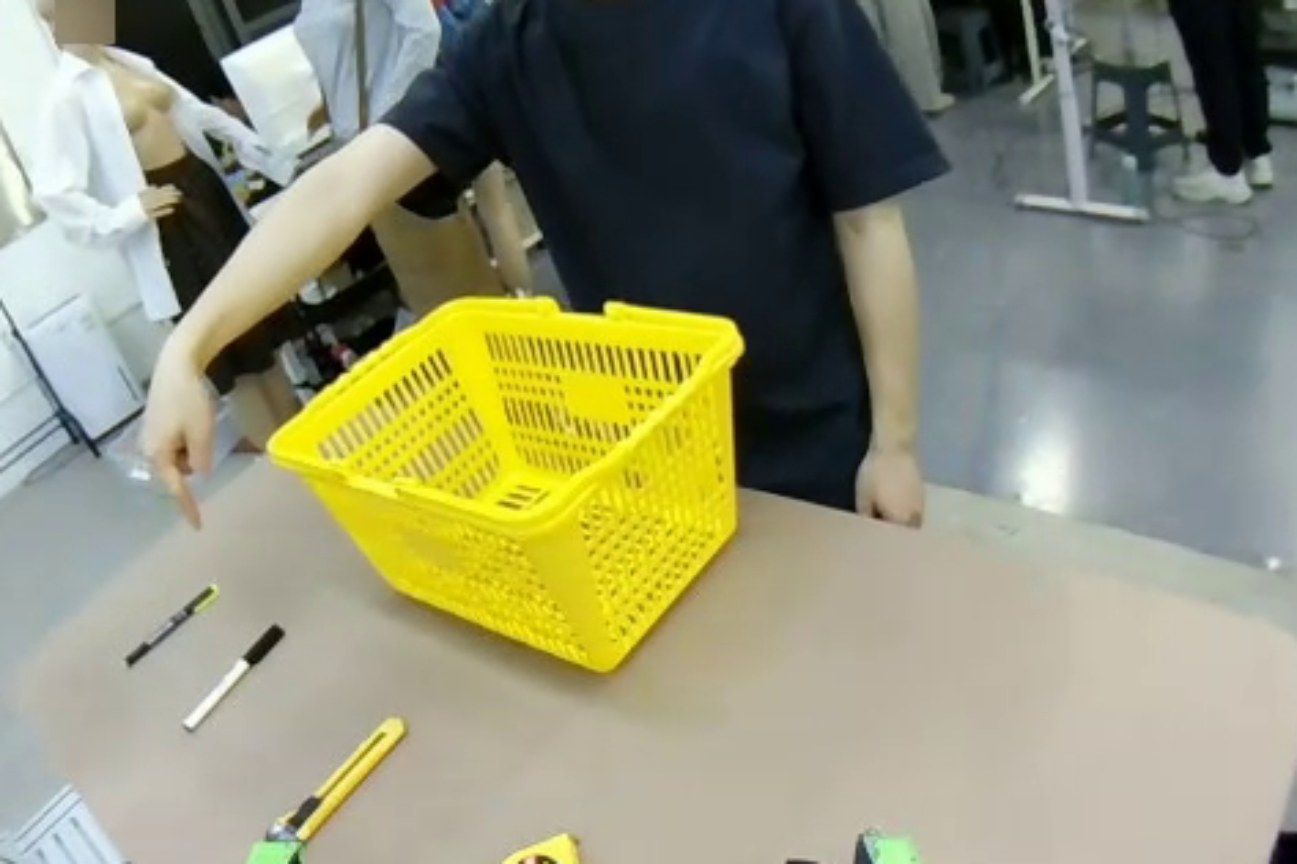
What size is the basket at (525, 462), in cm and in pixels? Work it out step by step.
Real span ≈ 33.8 cm
Opposite edges: (406, 590), (683, 313)
Apparent span = √((683 - 406)² + (590 - 313)²) = 392 px
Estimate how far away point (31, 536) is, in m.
3.447
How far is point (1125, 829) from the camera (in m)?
0.522
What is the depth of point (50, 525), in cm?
343.6
